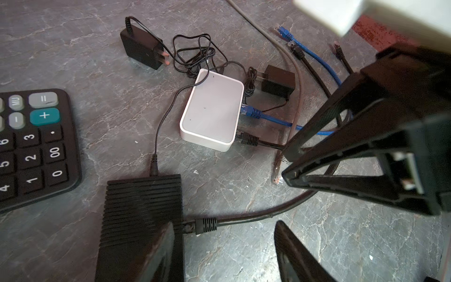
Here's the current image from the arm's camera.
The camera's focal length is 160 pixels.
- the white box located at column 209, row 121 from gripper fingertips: 13.0 cm
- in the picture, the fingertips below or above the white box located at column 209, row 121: below
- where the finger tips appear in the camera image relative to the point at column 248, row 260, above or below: above
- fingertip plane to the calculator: 7.0 cm
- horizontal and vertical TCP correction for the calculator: left 17.4 cm, up 0.7 cm
